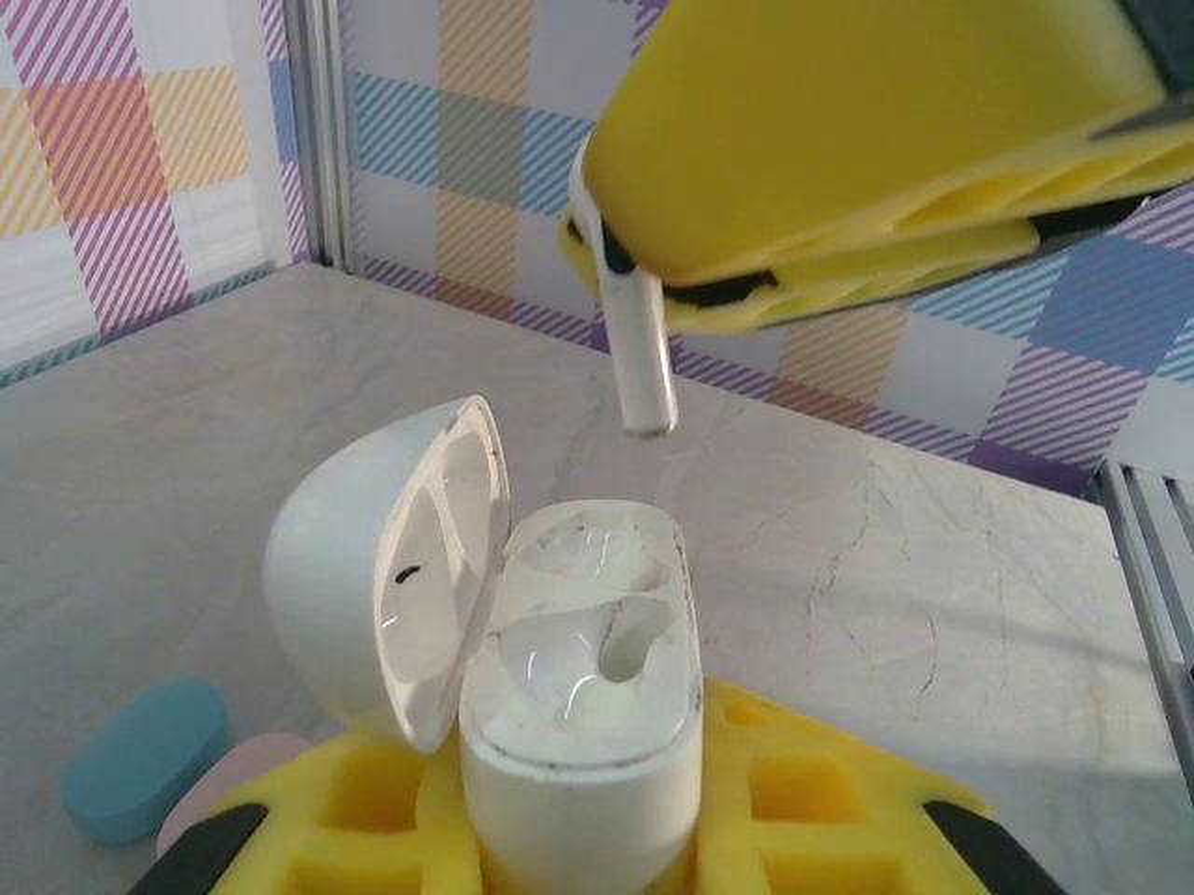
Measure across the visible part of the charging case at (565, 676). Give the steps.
Physical size ~ 4.3 cm
Endpoints: (335, 455), (699, 804)
Apparent size = sqrt((699 - 335)**2 + (804 - 455)**2) = 504 px
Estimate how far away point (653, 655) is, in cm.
6.5
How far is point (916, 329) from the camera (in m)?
0.58
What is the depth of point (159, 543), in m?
0.38
